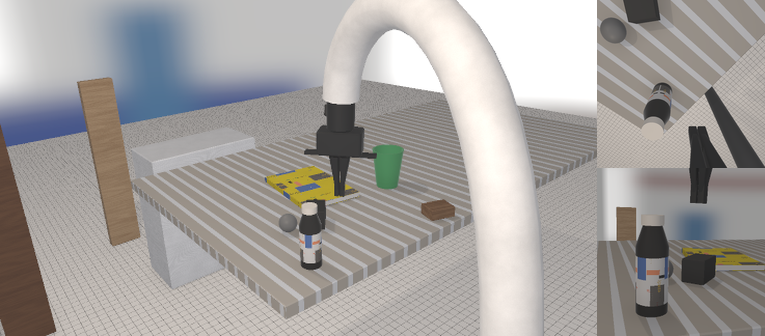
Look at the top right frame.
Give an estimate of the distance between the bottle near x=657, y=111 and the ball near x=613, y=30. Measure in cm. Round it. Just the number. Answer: 15
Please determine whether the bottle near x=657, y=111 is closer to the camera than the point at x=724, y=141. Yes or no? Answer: Yes.
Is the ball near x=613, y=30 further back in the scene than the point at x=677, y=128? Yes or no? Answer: No.
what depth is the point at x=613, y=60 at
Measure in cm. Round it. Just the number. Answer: 27
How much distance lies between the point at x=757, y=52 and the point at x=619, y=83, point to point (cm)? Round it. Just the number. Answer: 112
